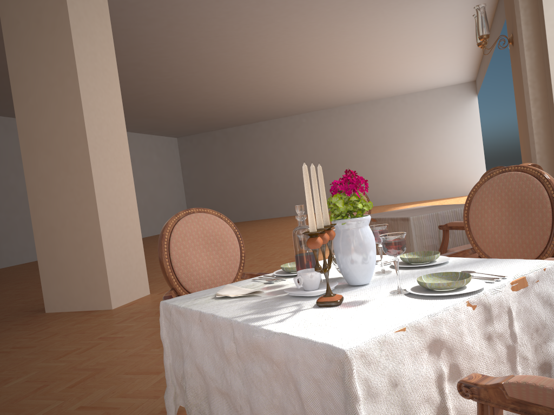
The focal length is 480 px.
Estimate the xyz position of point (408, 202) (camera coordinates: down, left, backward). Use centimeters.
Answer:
(-38, -485, -1765)

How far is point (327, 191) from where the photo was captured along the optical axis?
19.0 metres

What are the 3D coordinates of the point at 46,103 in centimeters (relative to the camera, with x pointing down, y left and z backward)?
(-114, 238, -497)

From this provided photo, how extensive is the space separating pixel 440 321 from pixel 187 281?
1.23 metres

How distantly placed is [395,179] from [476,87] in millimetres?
4213

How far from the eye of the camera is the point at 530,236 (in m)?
1.76

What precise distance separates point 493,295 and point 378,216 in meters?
2.60

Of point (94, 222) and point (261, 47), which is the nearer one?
point (94, 222)

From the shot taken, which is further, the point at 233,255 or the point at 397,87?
the point at 397,87

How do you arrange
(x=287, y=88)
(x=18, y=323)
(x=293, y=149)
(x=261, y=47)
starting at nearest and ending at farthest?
(x=18, y=323) → (x=261, y=47) → (x=287, y=88) → (x=293, y=149)

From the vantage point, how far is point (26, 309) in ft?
18.3

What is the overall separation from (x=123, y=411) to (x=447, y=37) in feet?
36.2

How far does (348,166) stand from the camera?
18659 mm

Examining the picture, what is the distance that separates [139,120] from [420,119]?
9978 mm

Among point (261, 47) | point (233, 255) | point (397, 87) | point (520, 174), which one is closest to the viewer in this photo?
point (520, 174)

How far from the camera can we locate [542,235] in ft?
5.65

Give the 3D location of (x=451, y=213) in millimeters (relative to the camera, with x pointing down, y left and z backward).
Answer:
(3, -1201, -3302)

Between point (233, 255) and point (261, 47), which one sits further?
point (261, 47)

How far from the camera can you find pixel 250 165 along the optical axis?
20041 mm

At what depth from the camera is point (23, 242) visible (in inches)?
514

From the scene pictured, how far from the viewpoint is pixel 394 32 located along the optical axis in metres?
10.1

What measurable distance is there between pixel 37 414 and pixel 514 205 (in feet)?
7.98

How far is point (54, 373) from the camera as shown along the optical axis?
120 inches
